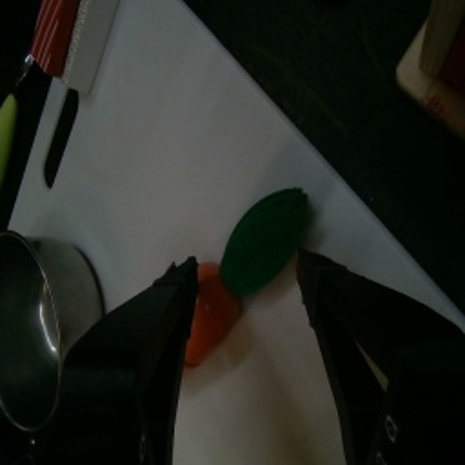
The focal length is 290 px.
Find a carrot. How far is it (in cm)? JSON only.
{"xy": [211, 322], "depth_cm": 15.6}
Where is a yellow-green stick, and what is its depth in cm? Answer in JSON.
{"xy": [9, 129], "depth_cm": 28.5}
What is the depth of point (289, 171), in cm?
16.0
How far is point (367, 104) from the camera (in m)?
0.142
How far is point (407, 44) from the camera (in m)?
0.133
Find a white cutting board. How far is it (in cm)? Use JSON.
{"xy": [164, 166], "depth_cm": 20.1}
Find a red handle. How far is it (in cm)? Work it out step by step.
Pixel: (55, 42)
Edges: (35, 31), (69, 39)
Span in pixels = √((69 − 35)² + (39 − 31)²) = 35 px
True span ≈ 2.6 cm
Depth = focal length × true span / span in pixels = 290 × 2.6 / 35 = 21.5 cm
